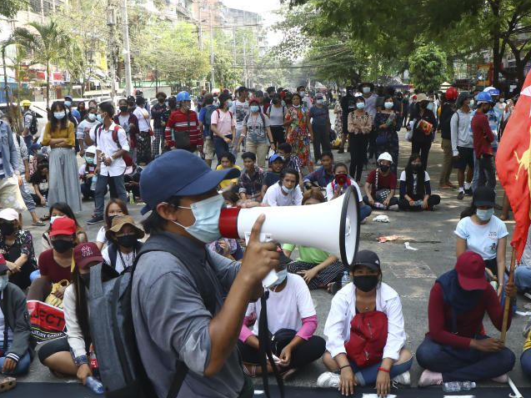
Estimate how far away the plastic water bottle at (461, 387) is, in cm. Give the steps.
Endpoints: (442, 387), (476, 385)
Actual size: about 24.9 cm
Apparent size = sqrt((476 - 442)^2 + (387 - 385)^2) = 34 px
Focal length: about 670 px
Depth = focal length * actual size / apparent size = 670 * 24.9 / 34 = 490.7 cm
